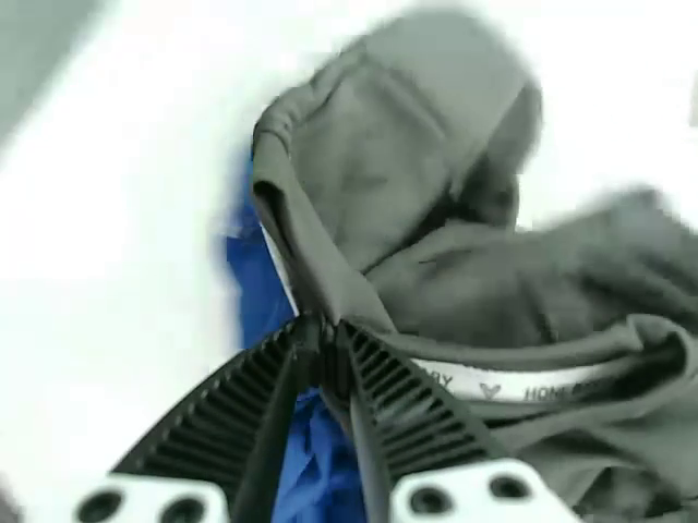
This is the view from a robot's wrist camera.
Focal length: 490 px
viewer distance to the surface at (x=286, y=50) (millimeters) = 272
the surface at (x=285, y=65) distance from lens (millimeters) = 272
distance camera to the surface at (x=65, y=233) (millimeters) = 283
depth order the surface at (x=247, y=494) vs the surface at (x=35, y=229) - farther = surface at (x=35, y=229)
